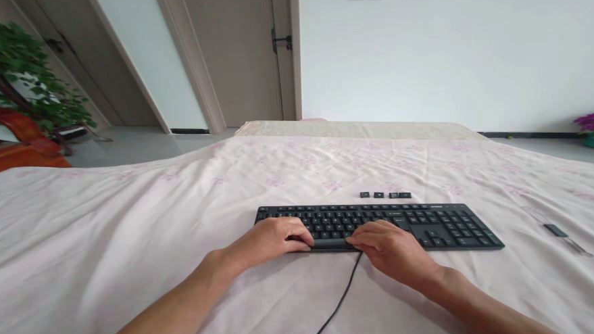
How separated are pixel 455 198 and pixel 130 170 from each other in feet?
2.876

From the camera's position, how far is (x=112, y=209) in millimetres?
474

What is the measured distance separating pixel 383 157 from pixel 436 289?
50.1 centimetres

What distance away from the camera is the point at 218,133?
2192mm

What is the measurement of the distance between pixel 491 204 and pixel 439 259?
0.814ft

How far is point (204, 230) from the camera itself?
0.411 metres

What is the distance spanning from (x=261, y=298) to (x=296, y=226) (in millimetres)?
140

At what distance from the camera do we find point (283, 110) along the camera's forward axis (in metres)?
2.109

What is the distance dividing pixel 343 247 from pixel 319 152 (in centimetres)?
43.4

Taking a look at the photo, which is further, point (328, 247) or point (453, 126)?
point (453, 126)

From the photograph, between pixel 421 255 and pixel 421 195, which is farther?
pixel 421 195

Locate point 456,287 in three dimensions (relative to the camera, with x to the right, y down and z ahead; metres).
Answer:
(0.185, 0.186, 0.226)

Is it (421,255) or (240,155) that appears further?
(240,155)

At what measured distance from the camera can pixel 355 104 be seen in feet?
6.255

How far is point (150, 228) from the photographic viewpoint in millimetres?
419

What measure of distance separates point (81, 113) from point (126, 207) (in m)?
2.189

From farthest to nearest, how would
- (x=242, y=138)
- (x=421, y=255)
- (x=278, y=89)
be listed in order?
(x=278, y=89), (x=242, y=138), (x=421, y=255)

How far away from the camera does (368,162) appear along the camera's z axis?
2.080 ft

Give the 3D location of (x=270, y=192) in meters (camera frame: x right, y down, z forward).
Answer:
(-0.064, 0.082, 0.510)

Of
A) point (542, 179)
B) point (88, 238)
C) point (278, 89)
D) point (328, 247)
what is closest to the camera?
point (328, 247)

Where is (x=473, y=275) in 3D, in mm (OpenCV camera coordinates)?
(270, 219, 297)

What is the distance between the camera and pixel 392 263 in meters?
0.262

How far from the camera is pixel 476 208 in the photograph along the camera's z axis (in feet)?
1.430
